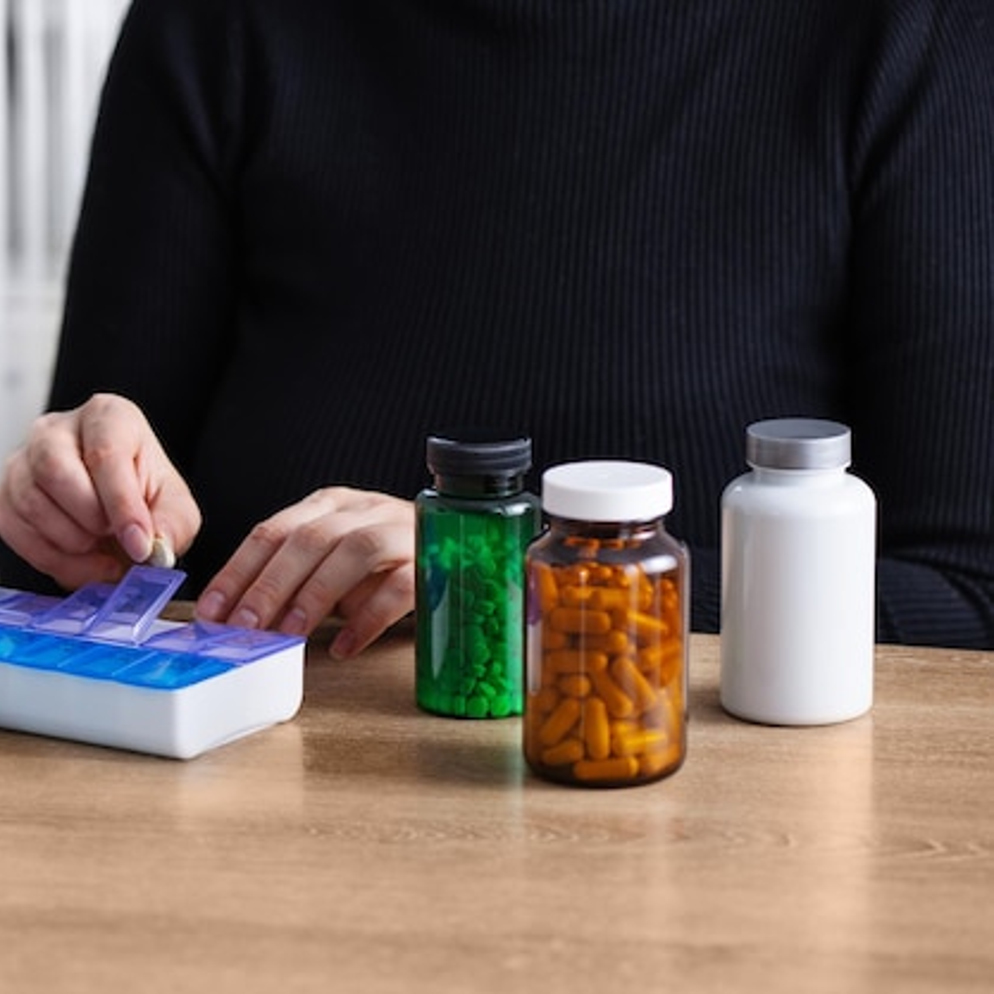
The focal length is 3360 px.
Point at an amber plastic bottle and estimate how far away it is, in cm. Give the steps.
Pixel: (606, 630)
Opposite edges: (604, 785), (609, 463)
Size in pixels = sqrt((609 - 604)^2 + (785 - 463)^2) = 322 px
True size: about 11.7 cm
Distance = focal length * true size / size in pixels = 3360 * 11.7 / 322 = 122.1 cm
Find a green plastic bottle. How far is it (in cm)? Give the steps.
Pixel: (473, 573)
Opposite edges: (466, 716), (477, 432)
Size in pixels = sqrt((477 - 466)^2 + (716 - 432)^2) = 284 px
True size: about 11.1 cm
Distance = focal length * true size / size in pixels = 3360 * 11.1 / 284 = 131.3 cm
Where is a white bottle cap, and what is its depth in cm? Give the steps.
Pixel: (609, 492)
Opposite edges: (544, 492), (671, 492)
Size in pixels = 671 - 544 = 127 px
True size: about 4.6 cm
Distance = focal length * true size / size in pixels = 3360 * 4.6 / 127 = 121.7 cm
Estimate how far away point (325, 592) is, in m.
1.387
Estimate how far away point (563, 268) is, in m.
1.695
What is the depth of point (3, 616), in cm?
135.6
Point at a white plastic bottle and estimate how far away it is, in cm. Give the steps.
Pixel: (797, 580)
Opposite edges: (797, 723), (799, 418)
Size in pixels = sqrt((799 - 797)^2 + (723 - 418)^2) = 305 px
True size: about 11.7 cm
Distance = focal length * true size / size in pixels = 3360 * 11.7 / 305 = 128.9 cm
